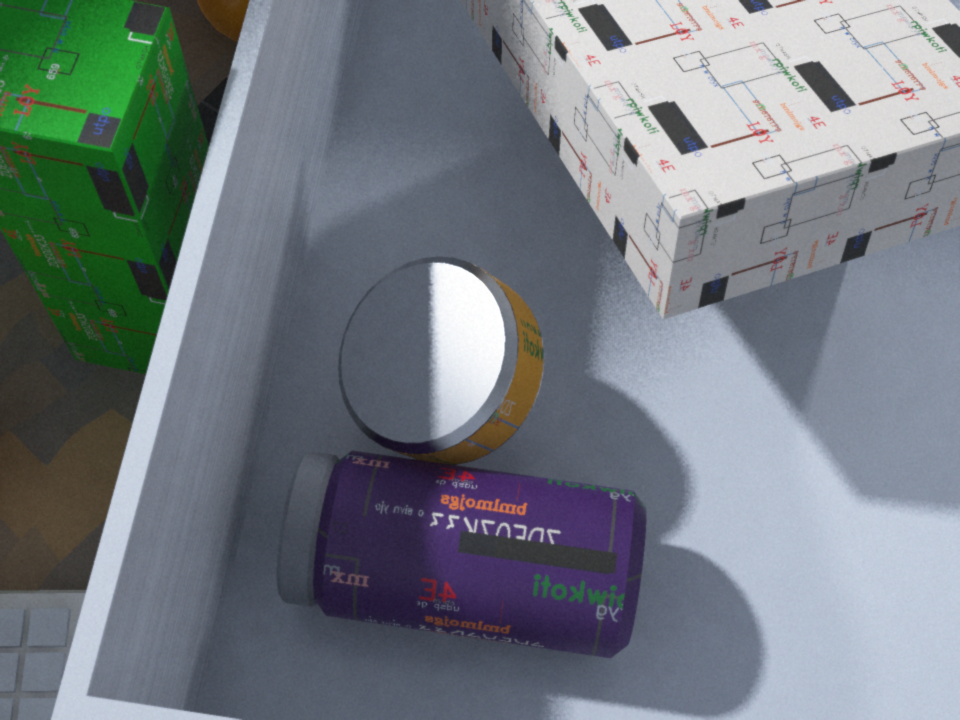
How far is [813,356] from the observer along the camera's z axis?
674mm

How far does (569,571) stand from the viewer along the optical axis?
55.8 cm

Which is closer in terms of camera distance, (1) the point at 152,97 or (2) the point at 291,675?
(1) the point at 152,97

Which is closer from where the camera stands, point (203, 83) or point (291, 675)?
point (291, 675)

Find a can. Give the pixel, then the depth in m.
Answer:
(440, 361), 0.583 m

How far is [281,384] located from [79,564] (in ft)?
0.398

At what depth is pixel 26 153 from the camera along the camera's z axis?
0.504 m

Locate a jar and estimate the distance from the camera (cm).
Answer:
[463, 551], 56.0 cm

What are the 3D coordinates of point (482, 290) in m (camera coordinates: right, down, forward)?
(0.001, -0.029, 0.582)

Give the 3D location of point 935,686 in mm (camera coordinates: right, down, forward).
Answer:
(195, 140, 607)

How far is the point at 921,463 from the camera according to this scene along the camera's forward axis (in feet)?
2.137

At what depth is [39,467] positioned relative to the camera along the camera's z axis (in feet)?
2.130

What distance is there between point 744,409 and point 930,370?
0.092 m

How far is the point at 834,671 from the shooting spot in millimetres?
609

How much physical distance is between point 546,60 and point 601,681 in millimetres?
266

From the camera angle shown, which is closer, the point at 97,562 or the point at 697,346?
the point at 97,562

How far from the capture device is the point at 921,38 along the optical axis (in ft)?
1.914

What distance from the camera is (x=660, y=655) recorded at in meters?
0.612

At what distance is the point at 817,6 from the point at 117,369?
1.171ft
